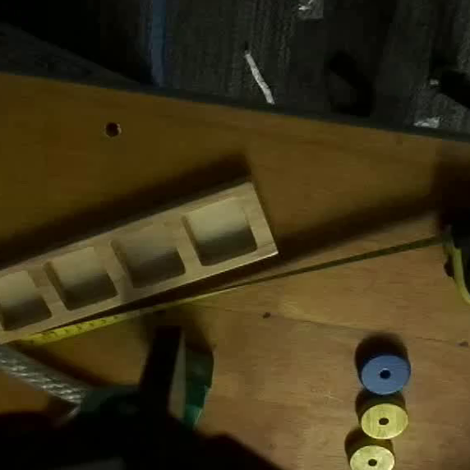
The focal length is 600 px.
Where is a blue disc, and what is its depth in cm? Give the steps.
Location: (386, 367)
Opposite edges: (360, 374), (410, 374)
Size in the image = 410 - 360 = 50 px
Actual size ≈ 3.6 cm
Distance = focal length × actual size / size in the image = 600 × 3.6 / 50 = 43.2 cm
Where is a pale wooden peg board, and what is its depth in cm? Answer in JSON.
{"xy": [200, 238], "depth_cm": 39.8}
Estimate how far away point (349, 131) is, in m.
0.363
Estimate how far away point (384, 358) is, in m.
0.429
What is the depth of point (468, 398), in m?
0.453
